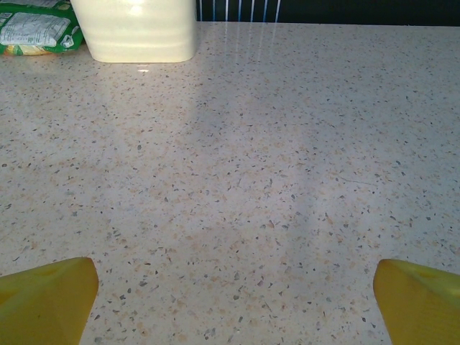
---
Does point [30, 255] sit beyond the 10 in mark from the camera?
No
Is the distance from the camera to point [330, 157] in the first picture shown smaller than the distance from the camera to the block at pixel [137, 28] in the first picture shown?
Yes
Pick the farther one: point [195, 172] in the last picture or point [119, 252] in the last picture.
Point [195, 172] in the last picture
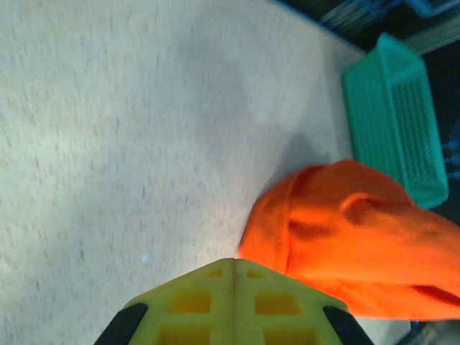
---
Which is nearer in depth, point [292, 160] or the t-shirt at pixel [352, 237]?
The t-shirt at pixel [352, 237]
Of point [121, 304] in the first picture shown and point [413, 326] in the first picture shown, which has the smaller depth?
Point [413, 326] in the first picture shown
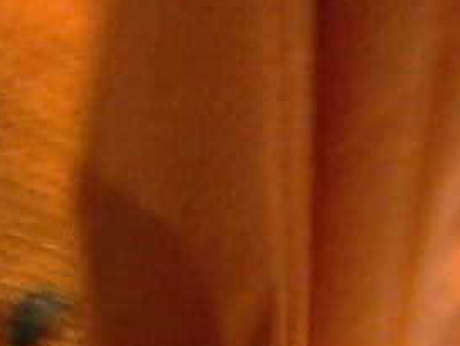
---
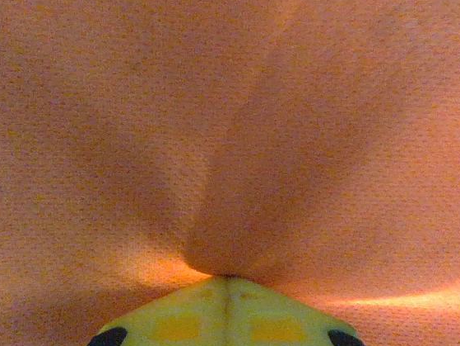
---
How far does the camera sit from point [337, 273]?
3 in
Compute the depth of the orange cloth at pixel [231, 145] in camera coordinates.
3 in
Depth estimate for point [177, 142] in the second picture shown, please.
14 in
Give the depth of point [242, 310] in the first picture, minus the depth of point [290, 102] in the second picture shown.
-14 in
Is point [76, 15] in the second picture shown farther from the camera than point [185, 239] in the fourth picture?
Yes
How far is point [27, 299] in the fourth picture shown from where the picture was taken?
3 in
